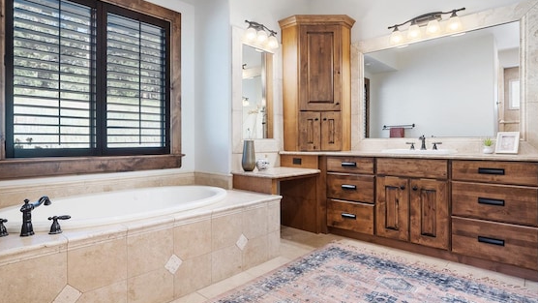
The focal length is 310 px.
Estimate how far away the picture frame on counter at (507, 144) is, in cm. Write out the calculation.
Opposite edges: (495, 143), (519, 143)
True size ≈ 20.3 cm
Apparent size = 519 - 495 = 24 px
Distance from the camera = focal length · true size / apparent size = 310 · 20.3 / 24 = 262.2 cm
